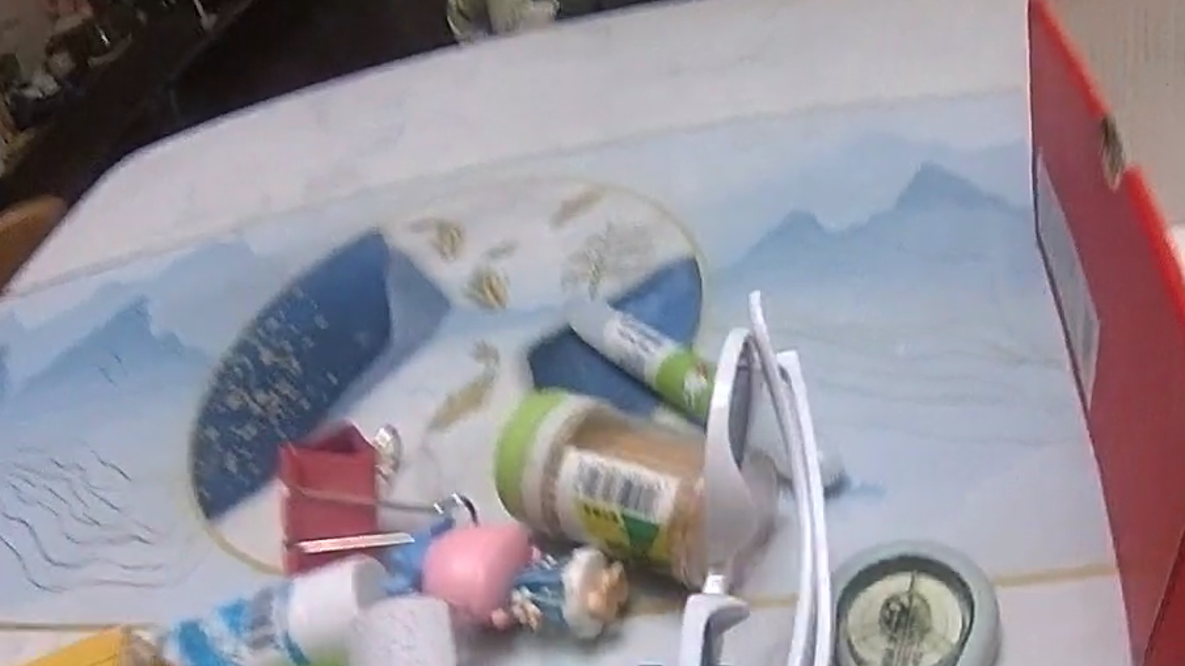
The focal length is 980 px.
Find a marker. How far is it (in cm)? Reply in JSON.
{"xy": [644, 353], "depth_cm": 35.5}
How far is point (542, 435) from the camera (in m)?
0.29
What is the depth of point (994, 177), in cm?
40.9
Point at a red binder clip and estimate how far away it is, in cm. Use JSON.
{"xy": [329, 484], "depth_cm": 30.8}
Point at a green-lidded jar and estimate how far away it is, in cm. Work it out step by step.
Pixel: (604, 484)
Edges: (588, 545), (630, 414)
Span in pixels = sqrt((630 - 588)^2 + (545 - 414)^2) = 138 px
Physical span: about 4.1 cm
Distance from the camera = focal length * physical span / span in pixels = 980 * 4.1 / 138 = 29.1 cm
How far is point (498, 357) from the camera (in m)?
0.40
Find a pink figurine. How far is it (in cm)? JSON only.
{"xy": [500, 569], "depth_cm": 28.9}
